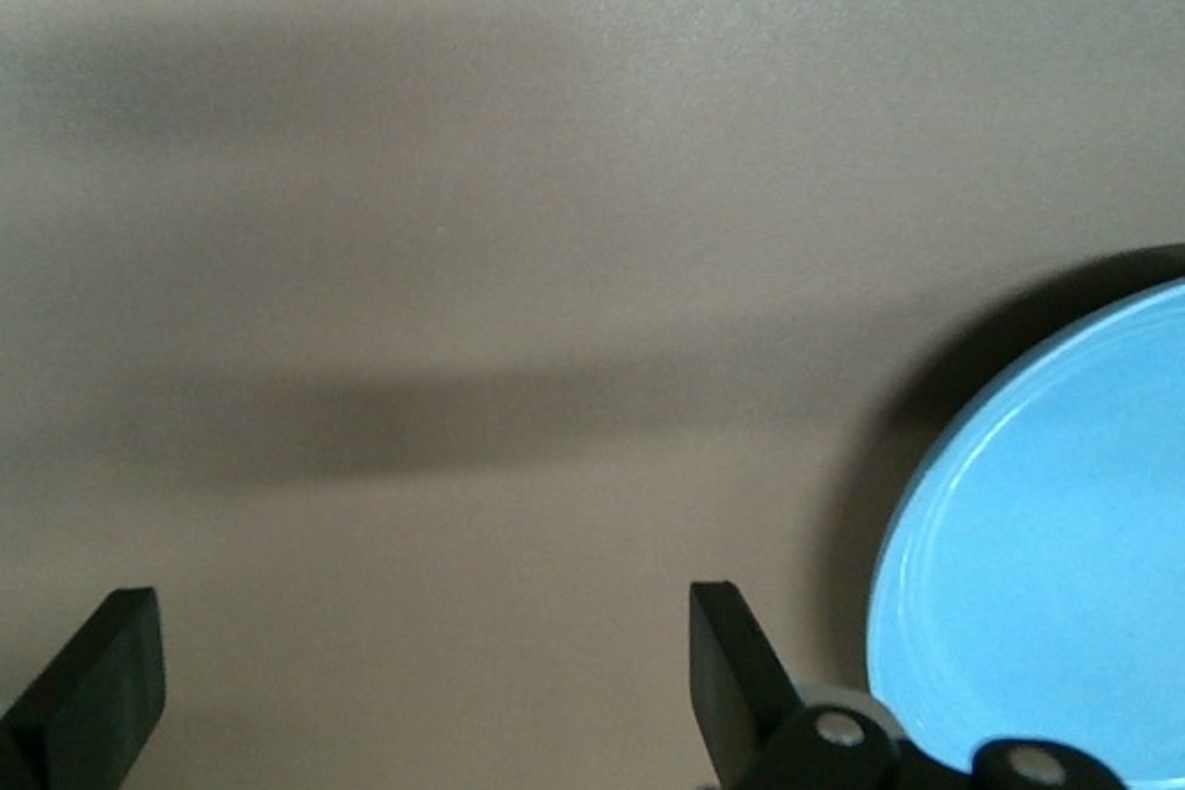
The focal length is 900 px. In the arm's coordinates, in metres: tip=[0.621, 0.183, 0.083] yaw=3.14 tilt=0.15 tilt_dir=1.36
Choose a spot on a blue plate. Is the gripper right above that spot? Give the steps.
Blue plate: at (1049, 568)
Going straight down, the gripper lands at: (454, 402)
Error right in the picture ≈ 0.172 m
Error up in the picture ≈ -0.053 m
Picture right, in the arm's axes = (cos(yaw), sin(yaw)) = (cos(3.14), sin(3.14)) = (-1.000, 0.002)
Picture up, in the arm's axes = (-sin(yaw), cos(yaw)) = (-0.002, -1.000)
Move = error right · picture right + error up · picture up = 0.172 · (-1.000, 0.002) + (-0.053) · (-0.002, -1.000) = (-0.172, 0.053) m
Target = tip + move = (0.621, 0.183) + (-0.172, 0.053) = (0.449, 0.236) m
Length of the move = √((-0.172)² + 0.053²) = 0.180 m
Lined up (within 0.02 m)? 0.180 ≥ 0.02, so no
